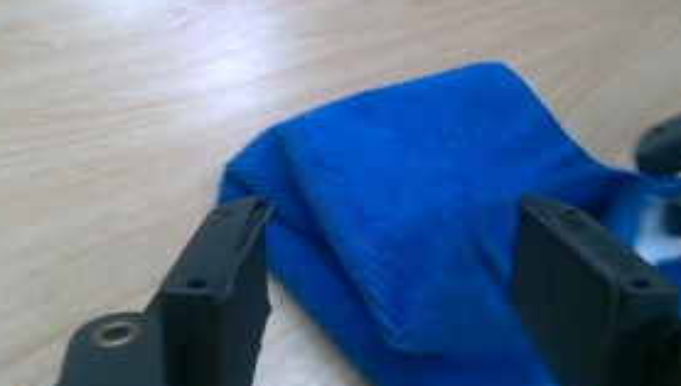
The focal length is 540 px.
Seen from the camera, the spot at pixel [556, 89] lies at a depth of thirty centimetres.
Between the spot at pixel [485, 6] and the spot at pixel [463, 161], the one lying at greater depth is the spot at pixel [485, 6].
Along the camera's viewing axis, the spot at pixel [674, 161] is nineteen centimetres out.
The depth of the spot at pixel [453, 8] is thirty-five centimetres.
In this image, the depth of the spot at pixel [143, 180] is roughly twenty-one centimetres.
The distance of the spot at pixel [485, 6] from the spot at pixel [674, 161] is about twenty centimetres.
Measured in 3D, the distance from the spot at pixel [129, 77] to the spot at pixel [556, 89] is twenty-three centimetres.
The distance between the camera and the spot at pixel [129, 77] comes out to twenty-five centimetres.
